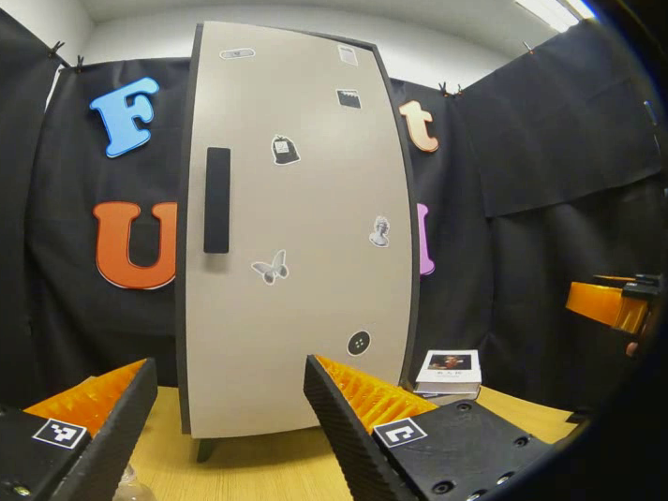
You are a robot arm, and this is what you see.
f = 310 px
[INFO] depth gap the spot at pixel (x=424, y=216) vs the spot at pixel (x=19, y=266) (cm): 61
